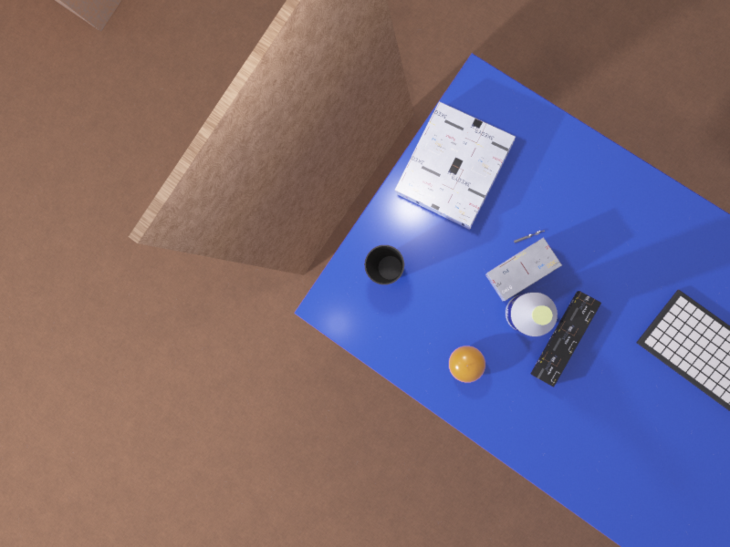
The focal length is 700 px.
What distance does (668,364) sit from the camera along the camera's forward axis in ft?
4.395

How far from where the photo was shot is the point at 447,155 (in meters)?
1.370

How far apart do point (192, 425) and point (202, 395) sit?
4.31 inches

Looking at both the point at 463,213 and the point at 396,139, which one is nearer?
the point at 463,213

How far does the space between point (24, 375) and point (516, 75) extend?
2031mm

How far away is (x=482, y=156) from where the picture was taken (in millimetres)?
1361

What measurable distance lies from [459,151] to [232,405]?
1416mm

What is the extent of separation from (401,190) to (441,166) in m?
0.092

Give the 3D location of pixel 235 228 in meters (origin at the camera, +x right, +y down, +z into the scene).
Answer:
(-0.283, -0.099, 1.535)

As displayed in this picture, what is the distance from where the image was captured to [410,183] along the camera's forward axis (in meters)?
1.377

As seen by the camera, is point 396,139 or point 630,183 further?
point 396,139

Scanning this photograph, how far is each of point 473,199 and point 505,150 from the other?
11.2 cm

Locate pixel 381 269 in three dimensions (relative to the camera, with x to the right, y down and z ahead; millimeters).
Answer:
(35, -8, 1432)

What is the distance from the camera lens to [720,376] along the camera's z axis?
4.342 ft

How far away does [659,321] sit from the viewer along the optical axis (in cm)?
134.5

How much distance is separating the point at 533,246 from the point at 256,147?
1.852 ft

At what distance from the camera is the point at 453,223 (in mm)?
1421

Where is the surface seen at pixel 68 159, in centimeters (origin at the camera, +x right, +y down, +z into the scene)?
(-107.6, -41.3, 254.3)

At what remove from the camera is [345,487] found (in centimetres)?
235.5

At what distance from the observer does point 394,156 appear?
93.82 inches

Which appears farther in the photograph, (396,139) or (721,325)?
(396,139)
